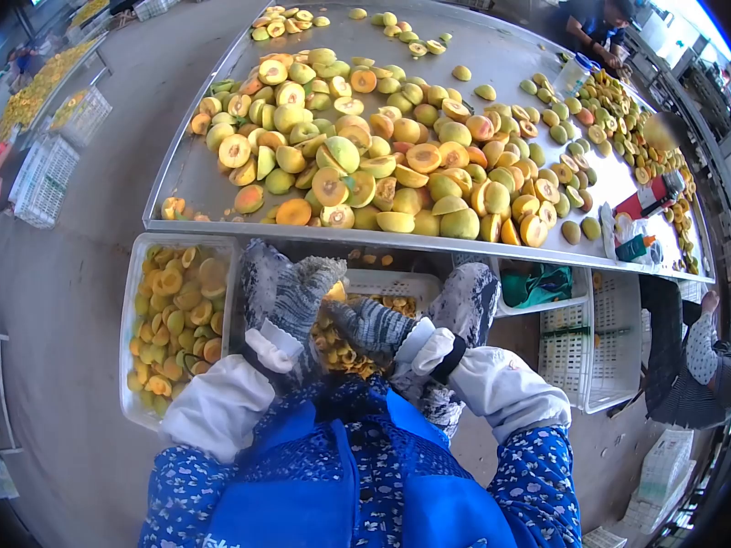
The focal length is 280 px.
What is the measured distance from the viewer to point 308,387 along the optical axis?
475mm

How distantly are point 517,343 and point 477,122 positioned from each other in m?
0.760

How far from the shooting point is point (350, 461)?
20.1cm

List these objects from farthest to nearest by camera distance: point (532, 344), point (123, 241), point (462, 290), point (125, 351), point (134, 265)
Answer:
point (123, 241) → point (532, 344) → point (134, 265) → point (125, 351) → point (462, 290)

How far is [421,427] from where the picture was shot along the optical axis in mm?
277

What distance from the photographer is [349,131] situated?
0.462 m

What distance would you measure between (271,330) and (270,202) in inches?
11.09

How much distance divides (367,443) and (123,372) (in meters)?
0.757

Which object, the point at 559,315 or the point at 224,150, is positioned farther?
the point at 559,315

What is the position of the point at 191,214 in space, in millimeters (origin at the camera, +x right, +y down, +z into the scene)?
(-366, -124, 502)

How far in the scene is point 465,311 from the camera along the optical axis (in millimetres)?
421

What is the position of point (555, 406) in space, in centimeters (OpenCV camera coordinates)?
(21.7, 15.3, 24.0)

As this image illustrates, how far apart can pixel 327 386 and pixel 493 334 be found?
2.182ft

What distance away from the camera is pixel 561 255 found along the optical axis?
1.577ft

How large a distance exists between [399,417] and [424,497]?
0.110m

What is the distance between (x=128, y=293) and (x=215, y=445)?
64.2cm

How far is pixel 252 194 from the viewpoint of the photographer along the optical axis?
0.484 metres

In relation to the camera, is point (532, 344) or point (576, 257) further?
point (532, 344)

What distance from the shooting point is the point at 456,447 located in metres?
0.779

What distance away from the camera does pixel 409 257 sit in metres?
0.923

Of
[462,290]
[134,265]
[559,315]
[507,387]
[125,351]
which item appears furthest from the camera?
[559,315]

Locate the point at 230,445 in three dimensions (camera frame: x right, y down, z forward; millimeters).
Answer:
(-158, 207, 262)

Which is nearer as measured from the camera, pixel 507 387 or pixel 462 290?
pixel 507 387
